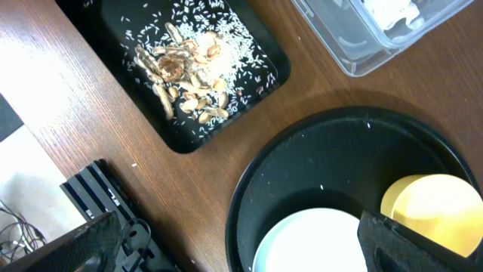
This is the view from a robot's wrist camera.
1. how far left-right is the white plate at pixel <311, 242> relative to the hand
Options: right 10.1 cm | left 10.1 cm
right 10.1 cm
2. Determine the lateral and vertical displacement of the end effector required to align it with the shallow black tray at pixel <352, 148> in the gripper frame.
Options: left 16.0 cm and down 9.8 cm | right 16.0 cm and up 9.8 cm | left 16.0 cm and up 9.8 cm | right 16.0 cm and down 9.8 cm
right 16.0 cm and down 9.8 cm
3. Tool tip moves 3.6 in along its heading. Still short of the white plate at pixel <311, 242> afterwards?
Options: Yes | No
Yes
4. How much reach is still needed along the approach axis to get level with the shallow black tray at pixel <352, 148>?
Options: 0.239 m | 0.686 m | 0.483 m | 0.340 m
0.239 m
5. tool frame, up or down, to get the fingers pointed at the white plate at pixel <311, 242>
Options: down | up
down
